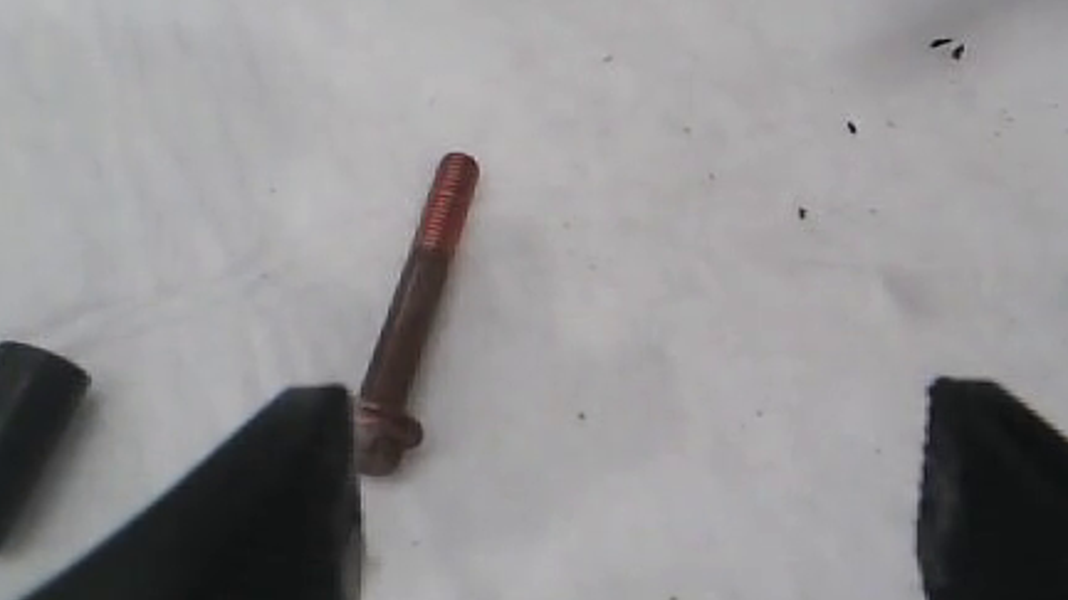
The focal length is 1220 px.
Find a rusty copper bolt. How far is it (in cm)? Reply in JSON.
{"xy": [389, 433], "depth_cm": 24.0}
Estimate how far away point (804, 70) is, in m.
0.334
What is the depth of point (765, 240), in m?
0.306
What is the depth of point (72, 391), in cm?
22.8
